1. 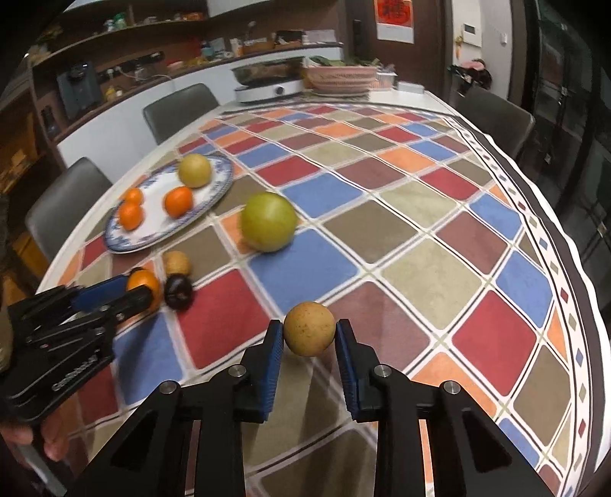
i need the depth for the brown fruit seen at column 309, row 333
approx. 105 millimeters
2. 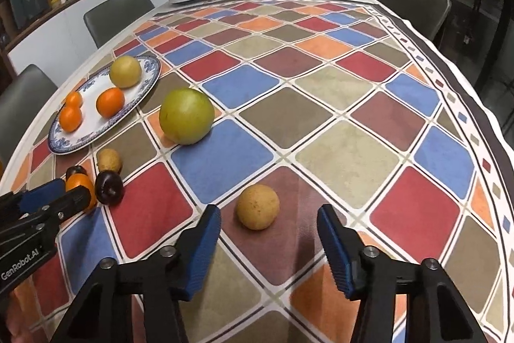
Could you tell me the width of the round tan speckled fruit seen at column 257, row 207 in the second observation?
approx. 30 millimeters
